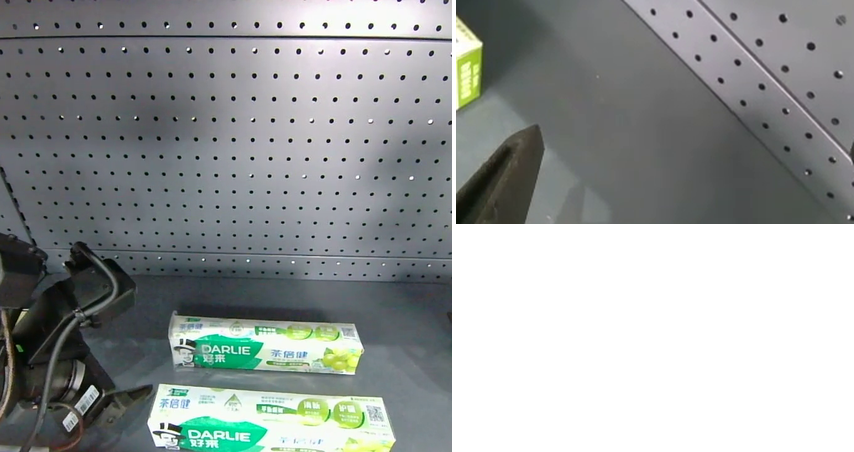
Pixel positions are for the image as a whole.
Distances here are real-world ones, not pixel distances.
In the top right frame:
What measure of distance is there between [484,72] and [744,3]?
178 millimetres

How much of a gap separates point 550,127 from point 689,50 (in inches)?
4.91

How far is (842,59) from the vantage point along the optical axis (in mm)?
255

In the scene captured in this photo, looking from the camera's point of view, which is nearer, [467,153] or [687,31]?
[467,153]

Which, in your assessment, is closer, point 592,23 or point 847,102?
point 847,102

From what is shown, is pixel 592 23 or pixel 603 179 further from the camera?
pixel 592 23

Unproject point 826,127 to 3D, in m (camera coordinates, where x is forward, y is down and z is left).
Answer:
(0.288, 0.011, -0.124)

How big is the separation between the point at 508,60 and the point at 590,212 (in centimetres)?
12.1

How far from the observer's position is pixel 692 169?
1.000 feet

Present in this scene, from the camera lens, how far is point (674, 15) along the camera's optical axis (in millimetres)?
318

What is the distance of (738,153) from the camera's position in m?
0.33

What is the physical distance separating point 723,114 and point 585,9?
0.14m

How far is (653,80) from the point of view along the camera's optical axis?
33.2 centimetres

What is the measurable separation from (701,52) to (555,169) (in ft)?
0.47

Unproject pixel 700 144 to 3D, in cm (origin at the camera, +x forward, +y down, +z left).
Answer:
(31.9, 2.6, -3.6)

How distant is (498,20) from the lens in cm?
30.5

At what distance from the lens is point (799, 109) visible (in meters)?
0.29

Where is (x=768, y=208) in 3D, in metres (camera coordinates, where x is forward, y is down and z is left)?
(0.311, 0.076, -0.090)

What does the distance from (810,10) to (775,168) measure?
135mm

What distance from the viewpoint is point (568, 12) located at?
0.34 metres

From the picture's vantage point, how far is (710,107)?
0.34 metres
